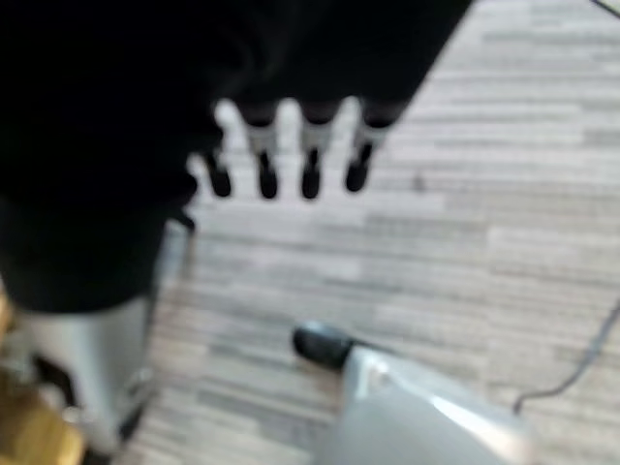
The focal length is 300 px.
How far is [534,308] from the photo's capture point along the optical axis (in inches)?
16.95

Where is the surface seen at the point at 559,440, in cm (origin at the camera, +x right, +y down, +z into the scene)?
(33.3, 24.5, 38.2)

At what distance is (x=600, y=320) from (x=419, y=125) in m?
0.399

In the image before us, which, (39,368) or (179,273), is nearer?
(39,368)

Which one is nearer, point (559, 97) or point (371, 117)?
point (371, 117)

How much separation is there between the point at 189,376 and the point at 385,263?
0.380 meters

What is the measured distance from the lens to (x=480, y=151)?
0.516m

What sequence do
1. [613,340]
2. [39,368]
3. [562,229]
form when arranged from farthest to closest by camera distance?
[562,229], [613,340], [39,368]

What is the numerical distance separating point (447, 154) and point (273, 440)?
54.3 centimetres

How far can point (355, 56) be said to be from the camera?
2.06 inches

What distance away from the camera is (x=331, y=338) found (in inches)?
17.95

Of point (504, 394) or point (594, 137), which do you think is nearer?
point (504, 394)

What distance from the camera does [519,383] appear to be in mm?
410

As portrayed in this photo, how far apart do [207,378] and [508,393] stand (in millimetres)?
443

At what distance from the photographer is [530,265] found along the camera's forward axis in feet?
1.468

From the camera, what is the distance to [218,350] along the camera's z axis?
0.519 meters

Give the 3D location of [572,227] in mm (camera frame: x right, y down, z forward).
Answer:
(406, -30, 450)

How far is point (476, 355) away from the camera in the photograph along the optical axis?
0.431 meters

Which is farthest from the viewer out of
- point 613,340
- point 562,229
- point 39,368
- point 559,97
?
point 559,97

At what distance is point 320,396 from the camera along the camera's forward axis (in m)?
0.463

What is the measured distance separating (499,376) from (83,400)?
0.497m

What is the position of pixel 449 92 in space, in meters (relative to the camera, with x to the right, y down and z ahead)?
(0.281, -0.285, 0.563)

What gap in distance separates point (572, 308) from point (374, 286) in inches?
10.41
